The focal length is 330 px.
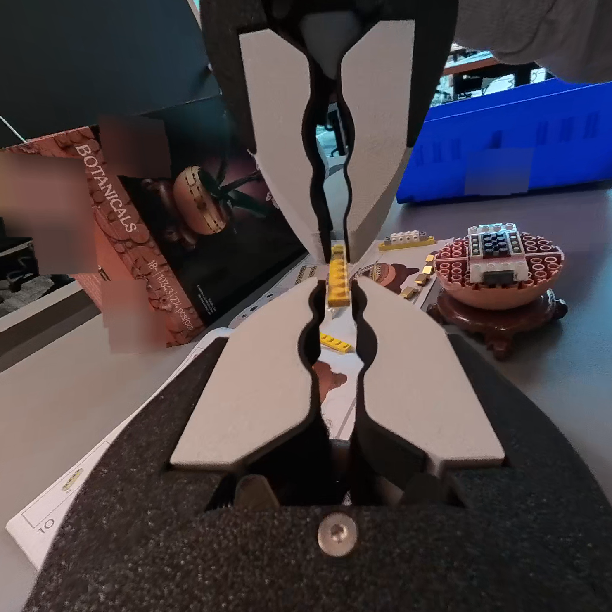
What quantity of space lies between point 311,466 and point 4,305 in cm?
257.4

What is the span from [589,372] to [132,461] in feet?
0.773

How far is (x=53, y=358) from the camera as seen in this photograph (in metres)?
0.395

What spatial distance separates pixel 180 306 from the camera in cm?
33.0

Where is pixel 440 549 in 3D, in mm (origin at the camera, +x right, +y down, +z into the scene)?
(20, 35, 46)

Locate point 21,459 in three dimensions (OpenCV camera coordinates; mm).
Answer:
(-208, 114, 274)

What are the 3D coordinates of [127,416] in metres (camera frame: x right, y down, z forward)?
(-0.136, 0.086, 0.278)

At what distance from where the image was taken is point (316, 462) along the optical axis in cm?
18.4

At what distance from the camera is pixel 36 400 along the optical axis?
33.4cm

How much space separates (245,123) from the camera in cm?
13.6

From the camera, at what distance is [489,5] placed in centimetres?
17.3

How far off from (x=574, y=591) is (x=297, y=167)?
0.142 meters

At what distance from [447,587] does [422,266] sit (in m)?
0.317

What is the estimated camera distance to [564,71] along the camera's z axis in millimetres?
197

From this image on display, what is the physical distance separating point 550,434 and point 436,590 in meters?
0.040

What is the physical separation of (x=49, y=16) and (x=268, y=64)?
0.366m

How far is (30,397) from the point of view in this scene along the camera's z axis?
0.341 meters

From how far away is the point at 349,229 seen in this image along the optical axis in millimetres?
144
